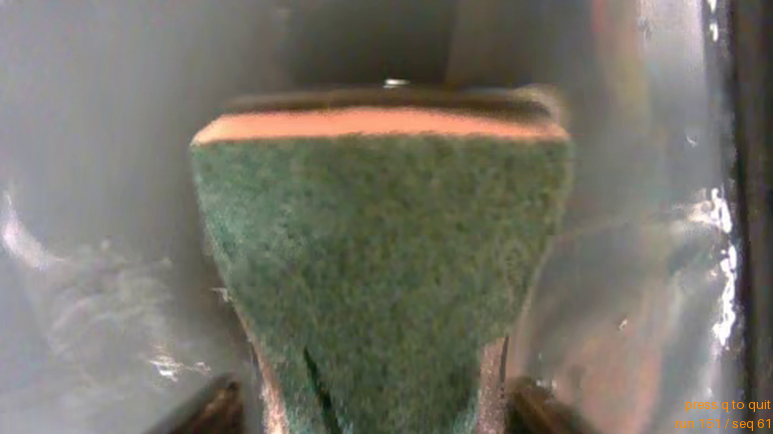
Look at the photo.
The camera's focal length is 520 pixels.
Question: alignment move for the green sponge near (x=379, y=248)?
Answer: 0.1 centimetres right, then 3.6 centimetres up

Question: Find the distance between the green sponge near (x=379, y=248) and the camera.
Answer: 7.3 centimetres

